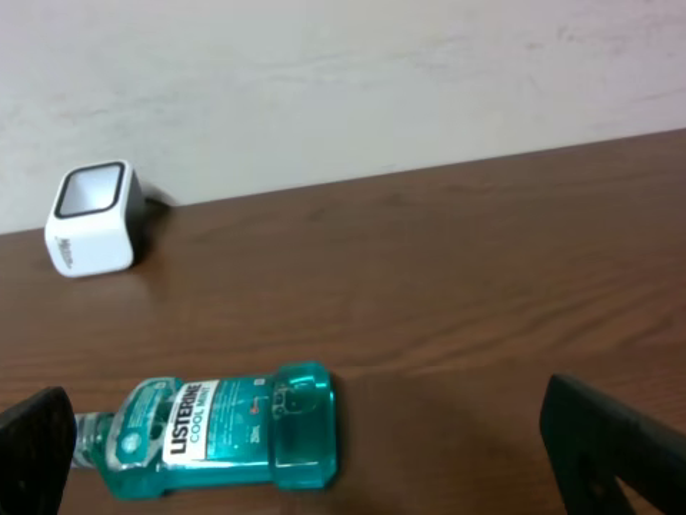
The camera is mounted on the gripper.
In 'the mouthwash bottle at (242, 429) is ___ the camera than the white cube-shaped scanner', which phrase, closer to or farther from, would make the sentence wrong? -> farther from
Measuring horizontal pixel position from the image's left edge, is the white cube-shaped scanner farther from that edge than the mouthwash bottle at (242, 429)? -> no
To widen the gap between the mouthwash bottle at (242, 429) and the white cube-shaped scanner by moving only the mouthwash bottle at (242, 429), should it be shoved left or right in the image? -> right
Is the claim 'the mouthwash bottle at (242, 429) is nearer the camera than the white cube-shaped scanner' true? -> yes
If y coordinates were measured upward from the bottom edge of the photo, which of the mouthwash bottle at (242, 429) or the white cube-shaped scanner would have the larger y? -> the white cube-shaped scanner
If y counts upward from the bottom of the image, does min(y of the white cube-shaped scanner, y of the mouthwash bottle at (242, 429)) equal the y of the white cube-shaped scanner? -> no
